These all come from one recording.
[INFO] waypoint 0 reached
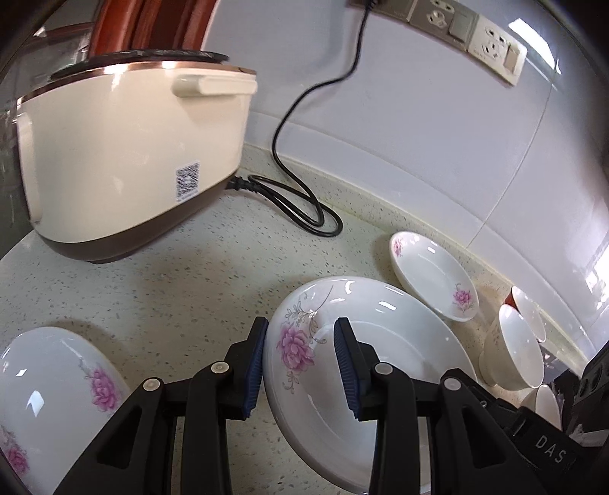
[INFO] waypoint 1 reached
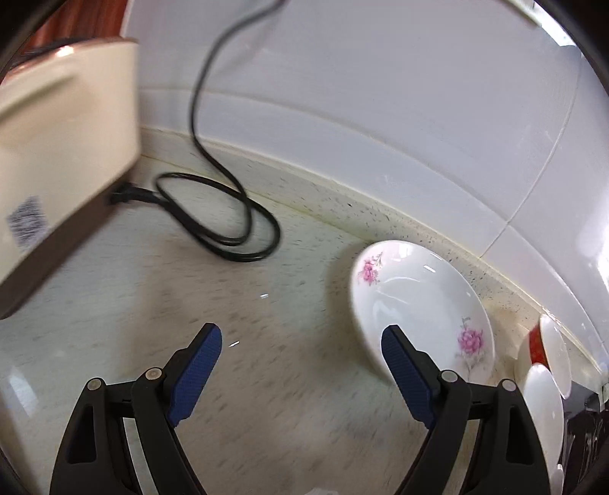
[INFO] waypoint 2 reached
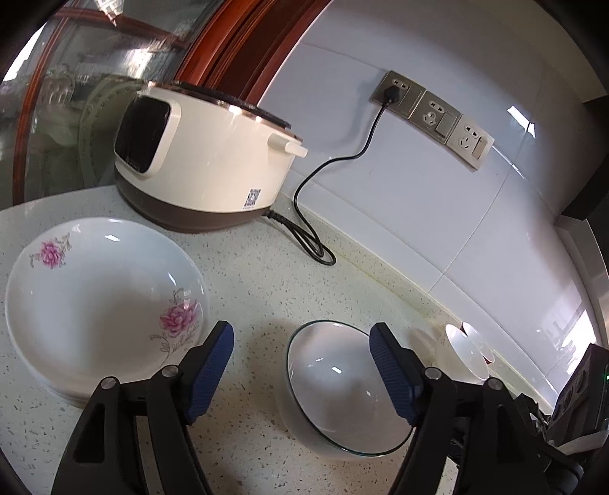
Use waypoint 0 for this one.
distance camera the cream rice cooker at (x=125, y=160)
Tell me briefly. 0.106 metres, roughly.
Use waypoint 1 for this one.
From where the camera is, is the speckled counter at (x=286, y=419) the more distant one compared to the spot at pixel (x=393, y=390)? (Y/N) N.
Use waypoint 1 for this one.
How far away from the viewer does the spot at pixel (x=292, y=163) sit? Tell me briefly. About 0.219 metres.
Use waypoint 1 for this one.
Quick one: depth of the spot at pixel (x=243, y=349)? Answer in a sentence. The depth is 0.128 metres.
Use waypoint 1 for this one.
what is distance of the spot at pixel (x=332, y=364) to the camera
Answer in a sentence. It's about 0.135 metres away.
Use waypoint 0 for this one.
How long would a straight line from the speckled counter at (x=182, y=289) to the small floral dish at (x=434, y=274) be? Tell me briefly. Roughly 0.305 metres in a straight line.
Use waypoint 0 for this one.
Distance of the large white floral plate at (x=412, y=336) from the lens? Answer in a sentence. Its depth is about 0.156 metres.
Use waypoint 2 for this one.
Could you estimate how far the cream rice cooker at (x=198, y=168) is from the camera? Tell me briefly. Maybe 0.203 metres.
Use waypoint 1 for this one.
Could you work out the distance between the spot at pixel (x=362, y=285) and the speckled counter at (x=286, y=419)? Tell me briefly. About 0.107 metres, straight-line.
